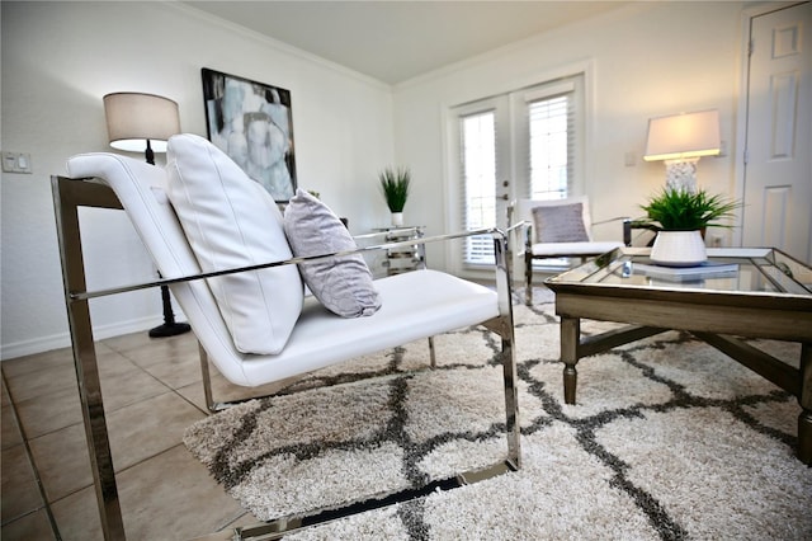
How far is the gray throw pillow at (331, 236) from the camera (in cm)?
90.9
